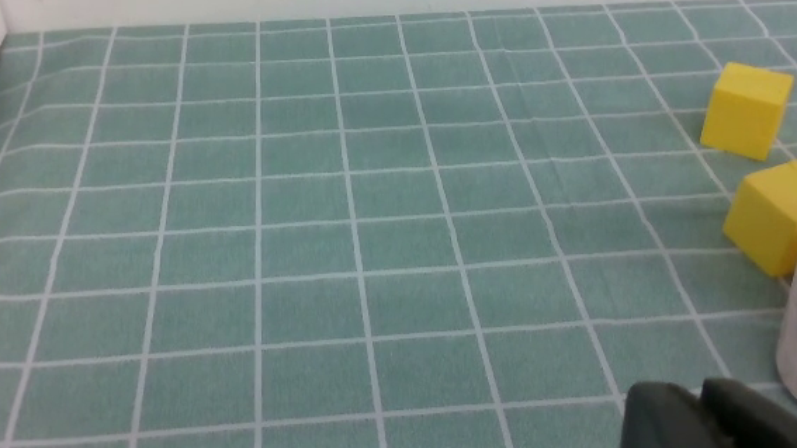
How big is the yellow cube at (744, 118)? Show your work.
True span ≈ 5.0 cm
Edge pixels: (735, 152), (758, 69)
Span in the image = √((758 − 735)² + (152 − 69)²) = 86 px
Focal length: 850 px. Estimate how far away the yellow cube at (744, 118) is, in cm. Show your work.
Distance = focal length × true span / span in the image = 850 × 5.0 / 86 = 49.4 cm
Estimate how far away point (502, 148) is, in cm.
51.9
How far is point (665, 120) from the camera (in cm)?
54.1
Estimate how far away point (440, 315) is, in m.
0.405
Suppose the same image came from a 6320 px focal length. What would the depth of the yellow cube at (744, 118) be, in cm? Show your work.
Distance = focal length × true span / span in the image = 6320 × 5.0 / 86 = 367.4 cm
